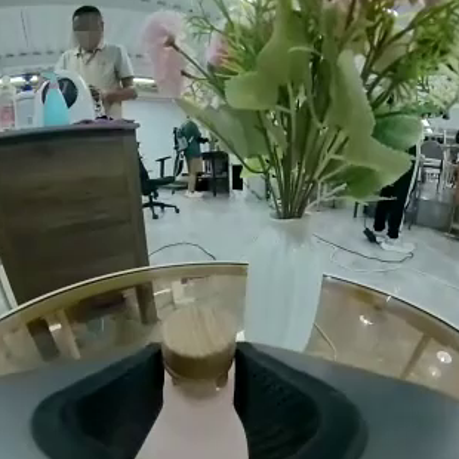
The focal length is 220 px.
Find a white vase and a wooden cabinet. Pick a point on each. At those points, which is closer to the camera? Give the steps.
White vase: at (282, 283), depth ≈ 15.2 cm
Wooden cabinet: at (65, 219), depth ≈ 59.7 cm
Comparison: 15.2 < 59.7
Closer: white vase
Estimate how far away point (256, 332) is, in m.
0.168
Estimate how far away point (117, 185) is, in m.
0.659
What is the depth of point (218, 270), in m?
0.360
